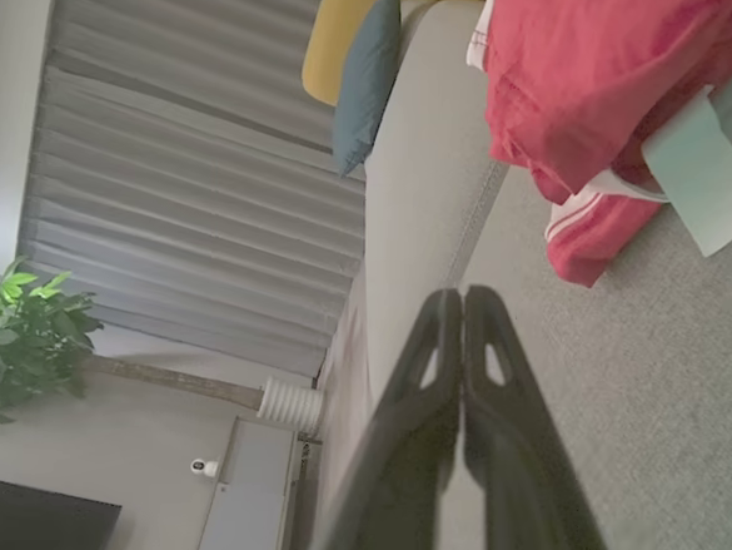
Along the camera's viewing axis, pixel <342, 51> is 2.86 m out.
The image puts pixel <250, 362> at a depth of 4.60 m.
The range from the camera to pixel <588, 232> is 0.23 m.
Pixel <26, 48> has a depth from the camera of 3.74 m.
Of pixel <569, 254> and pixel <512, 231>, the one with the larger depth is pixel <512, 231>.
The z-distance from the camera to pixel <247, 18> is 3.70 m.
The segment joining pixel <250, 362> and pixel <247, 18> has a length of 2.32 m.
